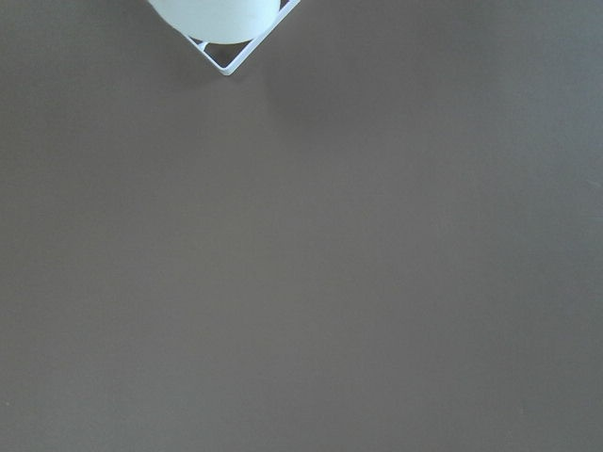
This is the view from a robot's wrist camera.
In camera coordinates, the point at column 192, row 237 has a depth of 13.6 inches.
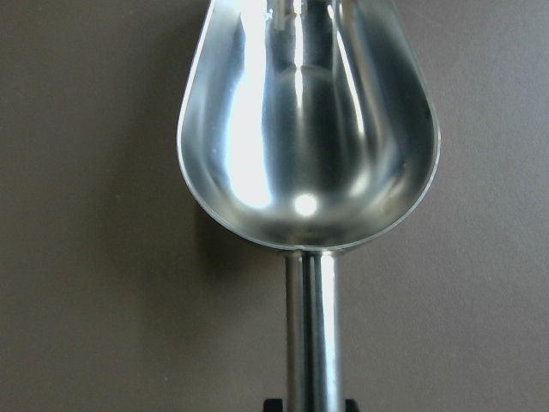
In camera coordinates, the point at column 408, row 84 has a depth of 6.3 inches.
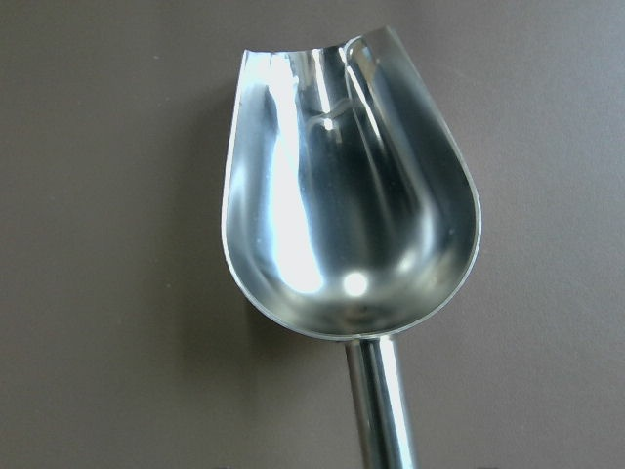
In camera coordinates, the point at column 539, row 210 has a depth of 8.1 inches.
